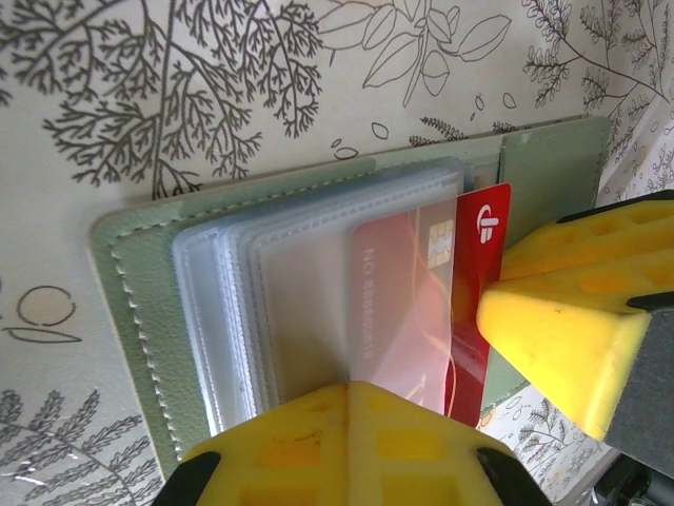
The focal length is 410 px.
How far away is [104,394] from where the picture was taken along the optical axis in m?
0.075

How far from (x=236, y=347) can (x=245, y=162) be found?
3.4 centimetres

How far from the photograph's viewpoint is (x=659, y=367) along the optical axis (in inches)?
3.25

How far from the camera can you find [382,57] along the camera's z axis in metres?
0.087

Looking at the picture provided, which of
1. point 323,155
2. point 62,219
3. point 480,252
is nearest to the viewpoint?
point 62,219

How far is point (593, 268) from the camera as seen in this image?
0.331ft

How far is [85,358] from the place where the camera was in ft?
0.233

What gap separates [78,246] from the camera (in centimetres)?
6.5

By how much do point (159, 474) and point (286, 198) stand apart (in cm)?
6.5

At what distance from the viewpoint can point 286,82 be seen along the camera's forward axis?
0.077 meters

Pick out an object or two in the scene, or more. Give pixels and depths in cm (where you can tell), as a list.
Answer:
- card holder [126, 315]: 7.0 cm
- clear sleeves [284, 284]

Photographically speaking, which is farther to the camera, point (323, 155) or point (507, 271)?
point (507, 271)

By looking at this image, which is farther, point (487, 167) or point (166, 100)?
point (487, 167)

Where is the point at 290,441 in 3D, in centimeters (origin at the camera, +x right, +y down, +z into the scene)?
(-0.9, 3.2, 7.0)

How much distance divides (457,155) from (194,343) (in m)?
0.077

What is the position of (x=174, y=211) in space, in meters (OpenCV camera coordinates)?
(-0.028, -0.007, 0.069)

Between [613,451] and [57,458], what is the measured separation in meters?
0.403

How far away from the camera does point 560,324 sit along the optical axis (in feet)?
0.299
